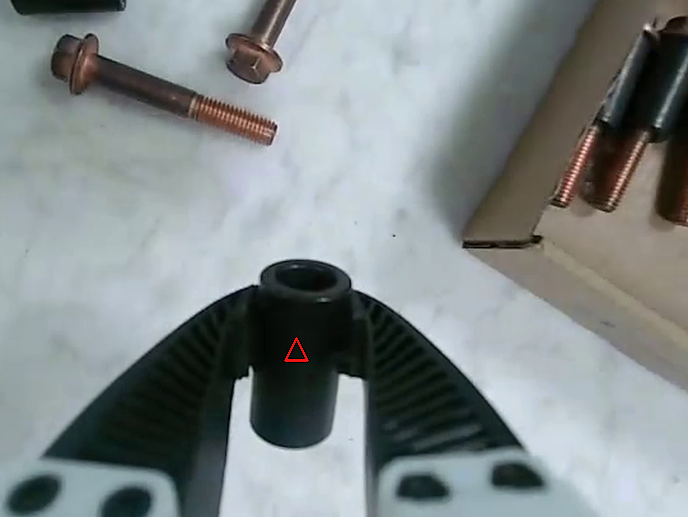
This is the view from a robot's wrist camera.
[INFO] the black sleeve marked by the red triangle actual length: 4 cm
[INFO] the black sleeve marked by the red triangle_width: 2 cm
